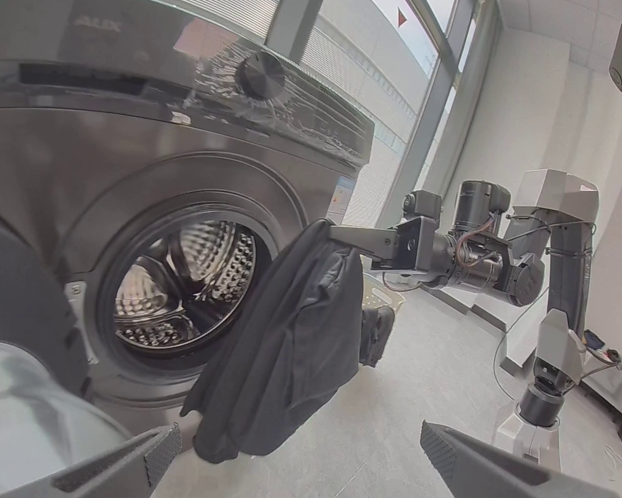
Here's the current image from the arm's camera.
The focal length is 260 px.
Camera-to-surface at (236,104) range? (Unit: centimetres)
About 28.3 centimeters

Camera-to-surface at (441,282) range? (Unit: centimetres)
About 26.7 centimeters

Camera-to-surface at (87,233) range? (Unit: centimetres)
About 22.2 centimeters

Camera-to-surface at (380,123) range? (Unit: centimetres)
About 163.3 centimeters

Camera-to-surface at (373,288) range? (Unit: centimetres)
About 117.8 centimeters

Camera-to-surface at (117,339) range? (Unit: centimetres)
About 28.5 centimeters

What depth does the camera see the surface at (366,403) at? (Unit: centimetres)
About 87.6 centimeters

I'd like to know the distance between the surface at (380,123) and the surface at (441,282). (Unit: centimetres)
About 164.3 centimeters

